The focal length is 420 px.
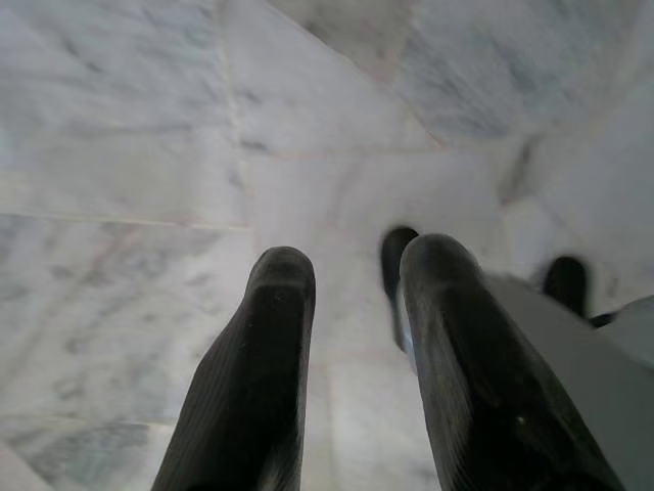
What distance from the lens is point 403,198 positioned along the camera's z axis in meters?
0.634

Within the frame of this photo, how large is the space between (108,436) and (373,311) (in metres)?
0.477

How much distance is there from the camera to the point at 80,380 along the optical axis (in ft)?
2.168

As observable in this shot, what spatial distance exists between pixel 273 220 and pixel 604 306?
0.544m

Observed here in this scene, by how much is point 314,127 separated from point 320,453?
1.701 ft

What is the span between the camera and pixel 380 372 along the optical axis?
66.5cm

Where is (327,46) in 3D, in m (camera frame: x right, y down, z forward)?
(-0.004, -0.290, 0.607)

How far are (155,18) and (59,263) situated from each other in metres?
0.396

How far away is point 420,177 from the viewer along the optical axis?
2.070ft

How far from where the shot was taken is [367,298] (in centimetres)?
64.9

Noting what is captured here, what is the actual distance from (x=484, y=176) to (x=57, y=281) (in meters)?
0.680

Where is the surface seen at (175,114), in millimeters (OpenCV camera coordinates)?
(-231, -194, 617)

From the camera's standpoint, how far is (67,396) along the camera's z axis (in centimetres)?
66.3

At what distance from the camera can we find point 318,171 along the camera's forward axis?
2.061 feet

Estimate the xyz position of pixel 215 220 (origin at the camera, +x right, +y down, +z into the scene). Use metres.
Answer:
(-0.176, -0.037, 0.636)

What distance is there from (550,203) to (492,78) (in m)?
0.210

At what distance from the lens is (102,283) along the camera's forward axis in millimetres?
645

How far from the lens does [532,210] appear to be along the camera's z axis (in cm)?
64.1
